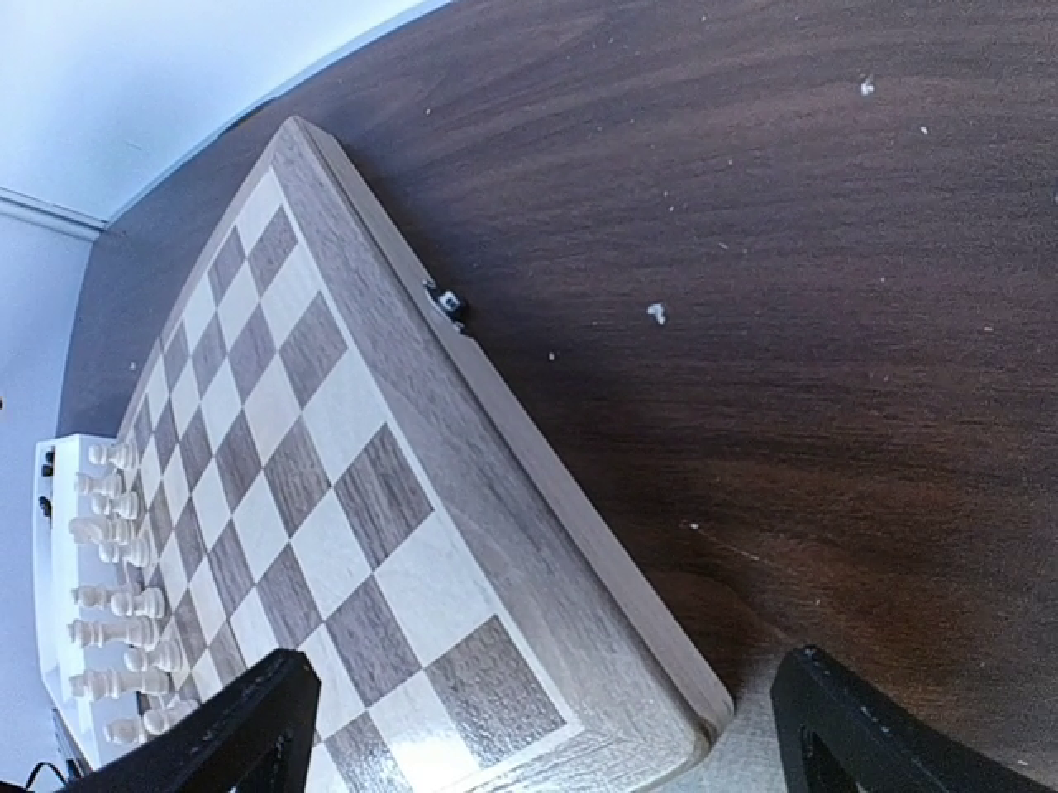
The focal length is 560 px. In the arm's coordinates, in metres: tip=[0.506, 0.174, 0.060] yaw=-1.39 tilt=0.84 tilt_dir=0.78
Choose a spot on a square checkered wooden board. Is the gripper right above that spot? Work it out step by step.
Square checkered wooden board: at (300, 527)
Where the gripper would land: (597, 670)
Offset right in the picture ≈ -0.103 m
Offset up in the picture ≈ 0.031 m
Picture right, in the arm's axes = (cos(yaw), sin(yaw)) = (cos(-1.39), sin(-1.39)) = (0.180, -0.984)
Picture up, in the arm's axes = (-sin(yaw), cos(yaw)) = (0.984, 0.180)
Move = offset right * picture right + offset up * picture up = -0.103 * (0.180, -0.984) + 0.031 * (0.984, 0.180) = (0.012, 0.107) m
Goal = tip + move = (0.506, 0.174) + (0.012, 0.107) = (0.518, 0.281) m
Distance to move = sqrt(0.012^2 + 0.107^2) = 0.108 m
Lined up (within 0.02 m)? 0.108 >= 0.02, so no
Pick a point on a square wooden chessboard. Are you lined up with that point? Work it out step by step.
Square wooden chessboard: at (347, 512)
Where the gripper would land: (597, 670)
Offset right in the picture ≈ -0.078 m
Offset up in the picture ≈ 0.036 m
Picture right, in the arm's axes = (cos(yaw), sin(yaw)) = (cos(-1.39), sin(-1.39)) = (0.180, -0.984)
Picture up, in the arm's axes = (-sin(yaw), cos(yaw)) = (0.984, 0.180)
Move = offset right * picture right + offset up * picture up = -0.078 * (0.180, -0.984) + 0.036 * (0.984, 0.180) = (0.021, 0.083) m
Goal = tip + move = (0.506, 0.174) + (0.021, 0.083) = (0.527, 0.257) m
Distance to move = sqrt(0.021^2 + 0.083^2) = 0.086 m
Lined up (within 0.02 m)? 0.086 >= 0.02, so no
